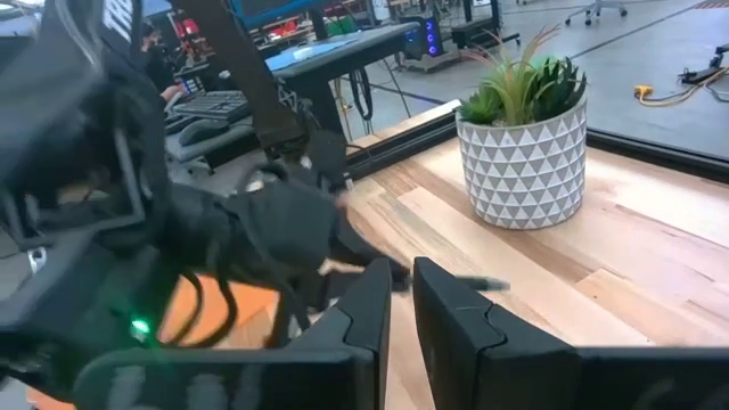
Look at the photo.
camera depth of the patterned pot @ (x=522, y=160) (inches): 14.5
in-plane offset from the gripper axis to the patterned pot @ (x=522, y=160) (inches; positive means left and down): -5.7, 1.2
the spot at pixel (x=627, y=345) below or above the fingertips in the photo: below
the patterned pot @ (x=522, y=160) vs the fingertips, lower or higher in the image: higher
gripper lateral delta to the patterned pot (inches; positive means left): -5.7
